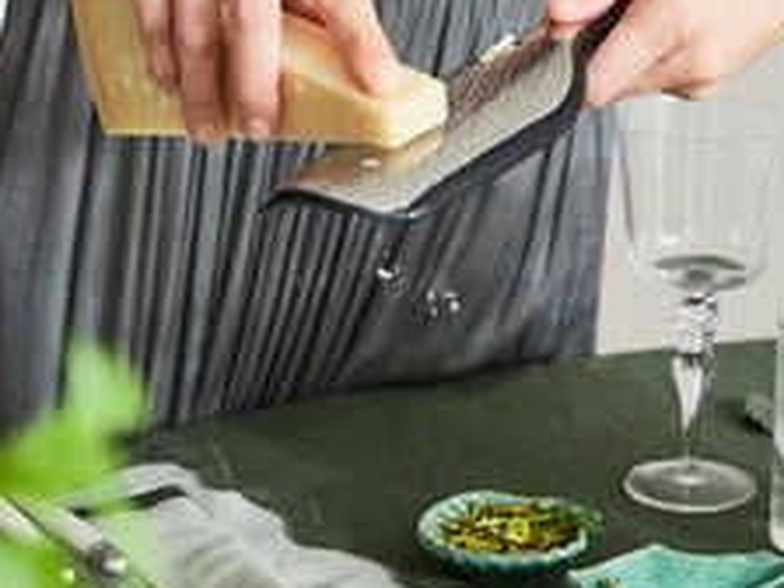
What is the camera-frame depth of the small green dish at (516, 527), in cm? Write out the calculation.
Edge pixels: (417, 524), (590, 546)
Real size across the view ≈ 8.8 cm
Size in the image = √((590 - 417)² + (546 - 524)²) = 174 px
Focal length ≈ 3280 px
Depth = focal length × real size / size in the image = 3280 × 8.8 / 174 = 165.9 cm
